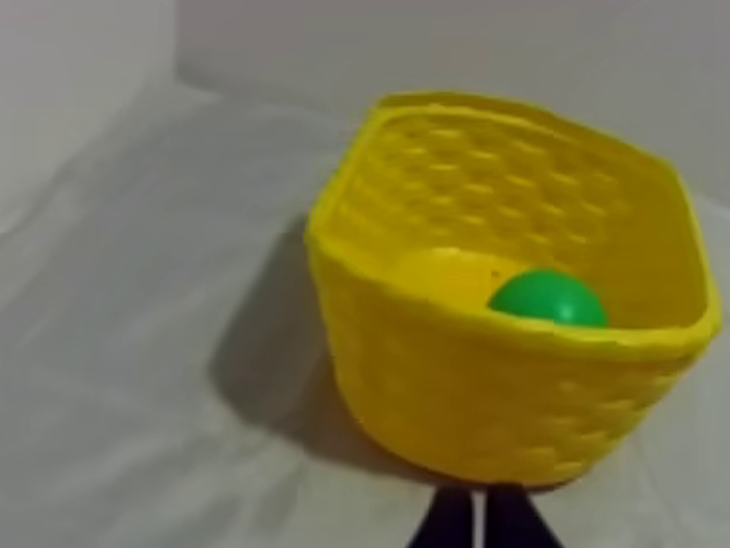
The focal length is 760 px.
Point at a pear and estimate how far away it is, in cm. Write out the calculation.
Location: (547, 296)
Opposite edges: (501, 287), (601, 304)
Size in pixels = √((601 - 501)² + (304 - 287)²) = 101 px
Actual size ≈ 5.7 cm
Distance = focal length · actual size / size in pixels = 760 · 5.7 / 101 = 42.9 cm
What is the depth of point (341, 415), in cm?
39.4
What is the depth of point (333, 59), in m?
0.656
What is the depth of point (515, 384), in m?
0.314
